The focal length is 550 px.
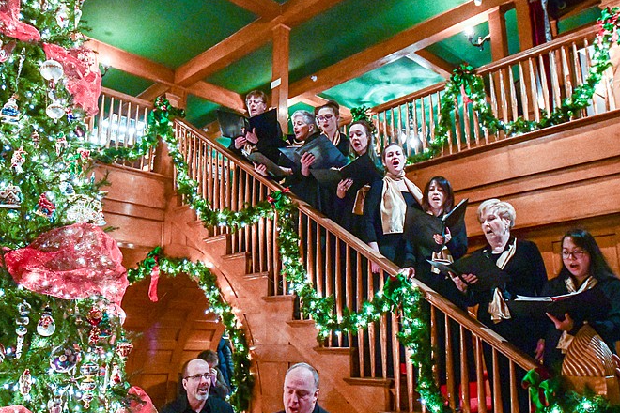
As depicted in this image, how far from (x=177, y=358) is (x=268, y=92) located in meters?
5.96

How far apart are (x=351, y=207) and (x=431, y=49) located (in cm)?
620

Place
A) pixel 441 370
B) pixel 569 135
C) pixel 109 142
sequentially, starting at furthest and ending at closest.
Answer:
pixel 109 142 → pixel 569 135 → pixel 441 370

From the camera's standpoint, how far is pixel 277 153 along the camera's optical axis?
616cm

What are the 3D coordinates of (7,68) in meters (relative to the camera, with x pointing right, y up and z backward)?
(-1.35, 0.61, -2.41)

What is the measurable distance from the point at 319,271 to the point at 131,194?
3.19m

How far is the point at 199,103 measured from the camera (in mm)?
12414

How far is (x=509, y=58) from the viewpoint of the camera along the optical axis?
633 cm

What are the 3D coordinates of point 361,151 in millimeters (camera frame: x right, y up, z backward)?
(487, 530, -5263)

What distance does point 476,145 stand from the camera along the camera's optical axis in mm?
6307

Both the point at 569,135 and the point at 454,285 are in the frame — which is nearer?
the point at 454,285

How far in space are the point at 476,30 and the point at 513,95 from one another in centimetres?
394

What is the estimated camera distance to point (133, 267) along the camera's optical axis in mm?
7001

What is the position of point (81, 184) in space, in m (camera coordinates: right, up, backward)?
(-1.05, 0.10, -2.50)

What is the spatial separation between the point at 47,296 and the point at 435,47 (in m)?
9.23

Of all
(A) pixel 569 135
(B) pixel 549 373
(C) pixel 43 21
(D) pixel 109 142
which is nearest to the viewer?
(C) pixel 43 21

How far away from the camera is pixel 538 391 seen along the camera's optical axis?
319 centimetres

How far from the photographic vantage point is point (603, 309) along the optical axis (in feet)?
10.5

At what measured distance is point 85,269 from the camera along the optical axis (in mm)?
2189

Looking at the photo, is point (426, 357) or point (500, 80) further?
point (500, 80)

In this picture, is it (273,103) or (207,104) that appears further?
(207,104)

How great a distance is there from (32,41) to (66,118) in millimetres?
382

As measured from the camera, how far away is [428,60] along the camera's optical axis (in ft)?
33.7
